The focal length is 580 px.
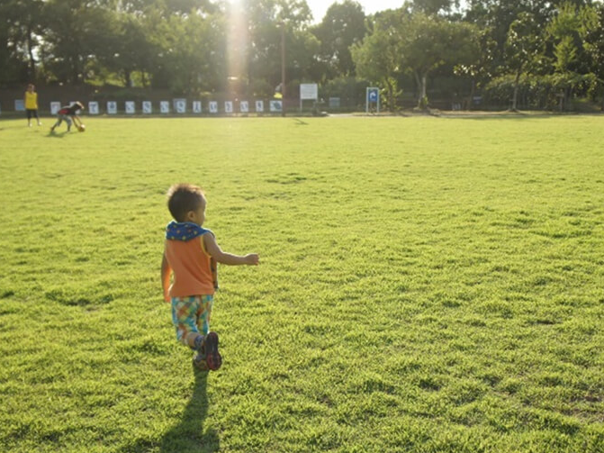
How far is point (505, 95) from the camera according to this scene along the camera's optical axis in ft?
134

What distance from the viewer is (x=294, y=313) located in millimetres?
4299

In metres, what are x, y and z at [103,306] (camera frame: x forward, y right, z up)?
(4.65, -1.58, -0.64)

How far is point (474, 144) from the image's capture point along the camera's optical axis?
50.2 ft

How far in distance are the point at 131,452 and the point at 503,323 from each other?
8.33ft

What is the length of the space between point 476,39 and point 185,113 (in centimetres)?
2116

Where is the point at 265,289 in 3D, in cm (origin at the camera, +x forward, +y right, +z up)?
(486, -31, -53)

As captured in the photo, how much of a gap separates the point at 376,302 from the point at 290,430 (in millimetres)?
1849

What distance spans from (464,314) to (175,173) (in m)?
8.15

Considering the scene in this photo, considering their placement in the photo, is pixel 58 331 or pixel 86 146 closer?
pixel 58 331

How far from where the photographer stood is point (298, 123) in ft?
90.2

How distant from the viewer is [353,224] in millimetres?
6986

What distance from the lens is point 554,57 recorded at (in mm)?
42477

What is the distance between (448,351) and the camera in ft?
11.6

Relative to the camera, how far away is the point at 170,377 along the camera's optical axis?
3409 mm

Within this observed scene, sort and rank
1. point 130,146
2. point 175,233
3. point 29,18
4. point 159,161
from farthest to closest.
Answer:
point 29,18
point 130,146
point 159,161
point 175,233

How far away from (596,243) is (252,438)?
4519mm

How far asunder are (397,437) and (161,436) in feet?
3.76

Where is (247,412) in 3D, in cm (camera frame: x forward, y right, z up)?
(299, -28, -97)

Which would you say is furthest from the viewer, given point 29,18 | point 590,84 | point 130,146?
point 29,18

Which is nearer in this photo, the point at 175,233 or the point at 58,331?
the point at 175,233

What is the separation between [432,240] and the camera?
20.1 feet

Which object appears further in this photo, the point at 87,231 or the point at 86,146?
the point at 86,146
